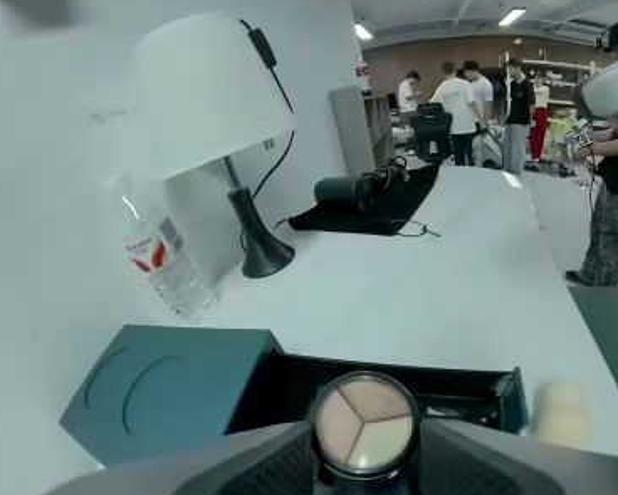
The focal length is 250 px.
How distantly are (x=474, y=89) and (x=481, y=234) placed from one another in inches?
126.28

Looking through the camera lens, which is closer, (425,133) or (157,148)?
(157,148)

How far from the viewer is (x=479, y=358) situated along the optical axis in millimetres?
182

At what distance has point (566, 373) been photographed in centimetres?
13.1

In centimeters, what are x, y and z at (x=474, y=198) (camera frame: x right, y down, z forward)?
(33.0, -11.4, 45.5)

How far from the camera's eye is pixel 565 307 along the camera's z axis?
184 millimetres

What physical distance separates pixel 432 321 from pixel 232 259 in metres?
0.391

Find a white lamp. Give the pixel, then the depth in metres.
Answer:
(217,93), 0.264 metres

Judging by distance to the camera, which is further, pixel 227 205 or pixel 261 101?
pixel 227 205

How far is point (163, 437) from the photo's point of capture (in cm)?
14.8

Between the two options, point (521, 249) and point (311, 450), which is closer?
point (311, 450)

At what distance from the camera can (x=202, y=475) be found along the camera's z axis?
4.4 cm

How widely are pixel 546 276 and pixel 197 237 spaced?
0.530 m

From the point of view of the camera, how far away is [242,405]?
6.28 inches

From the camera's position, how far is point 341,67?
3.847 feet

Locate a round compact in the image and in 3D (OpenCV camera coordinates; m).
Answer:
(365, 425), at (0.021, 0.073, 0.085)

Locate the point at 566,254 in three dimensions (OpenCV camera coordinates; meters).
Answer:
(1.929, -0.057, 1.336)

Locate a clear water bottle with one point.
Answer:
(165, 254)

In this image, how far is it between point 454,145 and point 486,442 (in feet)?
11.274

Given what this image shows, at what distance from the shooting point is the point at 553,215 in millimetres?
1804
